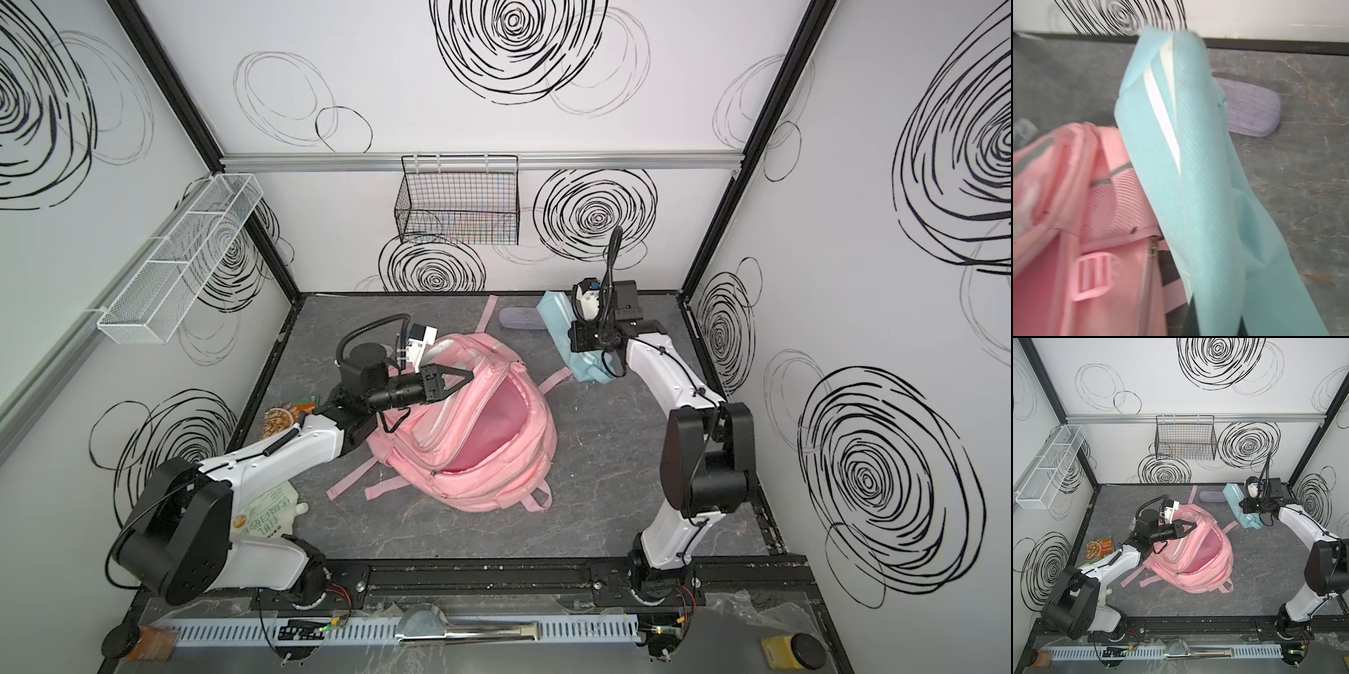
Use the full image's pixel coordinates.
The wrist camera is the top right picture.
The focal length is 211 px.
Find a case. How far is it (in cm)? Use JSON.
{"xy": [1253, 111], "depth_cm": 26.5}
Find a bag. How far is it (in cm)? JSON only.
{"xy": [1015, 245], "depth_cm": 19.8}
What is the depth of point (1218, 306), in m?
0.062
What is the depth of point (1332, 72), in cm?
29.1
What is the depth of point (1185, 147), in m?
0.066
